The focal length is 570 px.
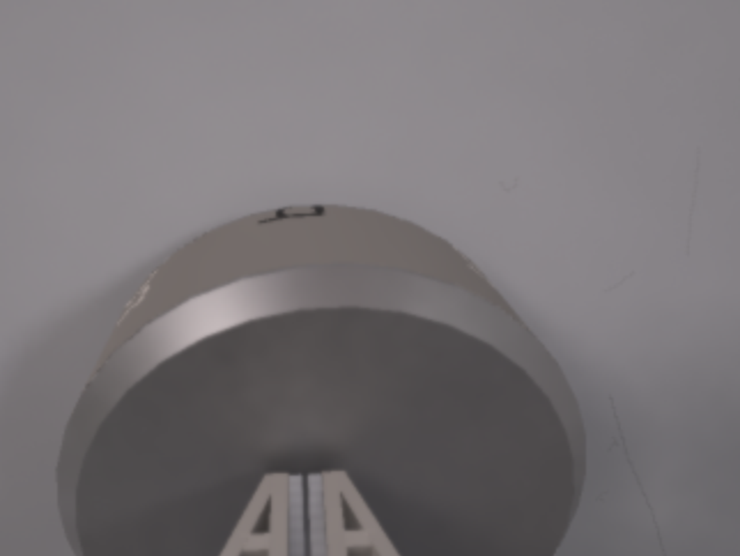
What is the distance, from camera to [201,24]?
3.43 inches

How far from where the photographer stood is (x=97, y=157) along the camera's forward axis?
93 millimetres

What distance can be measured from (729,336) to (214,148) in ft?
0.375

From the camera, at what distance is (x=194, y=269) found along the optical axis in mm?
83

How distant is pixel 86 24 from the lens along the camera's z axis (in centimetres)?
8.4

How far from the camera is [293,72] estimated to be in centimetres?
9.3

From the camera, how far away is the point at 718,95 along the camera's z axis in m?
0.108

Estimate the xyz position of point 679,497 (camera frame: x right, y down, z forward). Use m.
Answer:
(0.074, 0.053, 0.151)

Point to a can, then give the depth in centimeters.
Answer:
(313,394), 7.8 centimeters

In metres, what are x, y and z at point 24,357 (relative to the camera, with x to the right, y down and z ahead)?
(-0.069, 0.016, 0.106)

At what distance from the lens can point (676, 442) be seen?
14.3 cm

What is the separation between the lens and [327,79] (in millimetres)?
94
